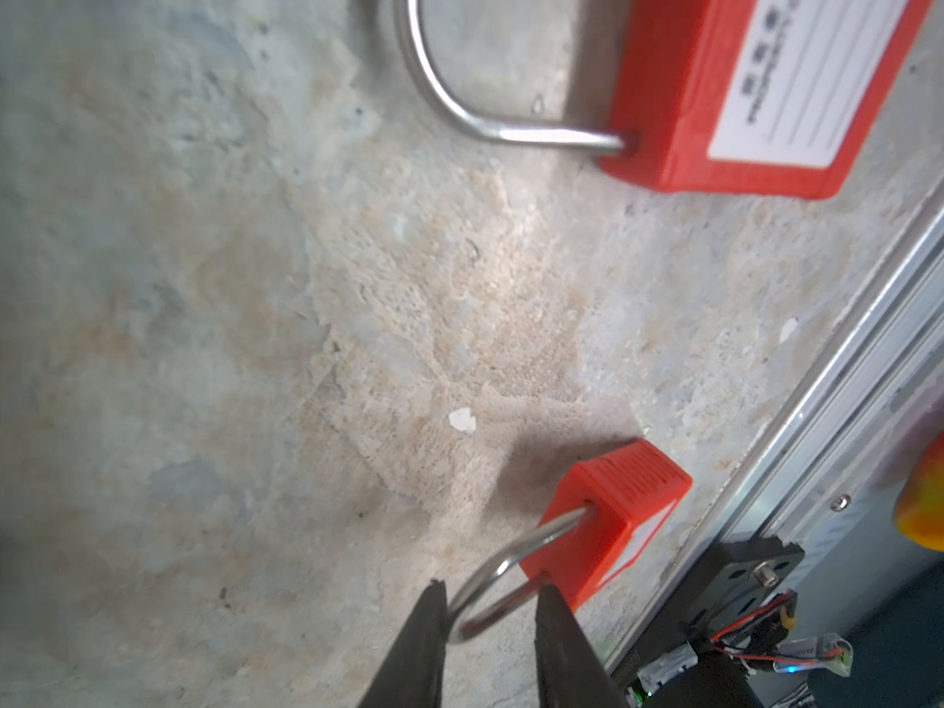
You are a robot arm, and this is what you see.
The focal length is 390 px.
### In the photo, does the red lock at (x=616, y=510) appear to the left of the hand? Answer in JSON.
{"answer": false}

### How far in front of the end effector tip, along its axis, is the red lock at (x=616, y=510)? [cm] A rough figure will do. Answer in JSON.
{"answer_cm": 1}

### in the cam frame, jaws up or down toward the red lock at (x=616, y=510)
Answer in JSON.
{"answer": "up"}

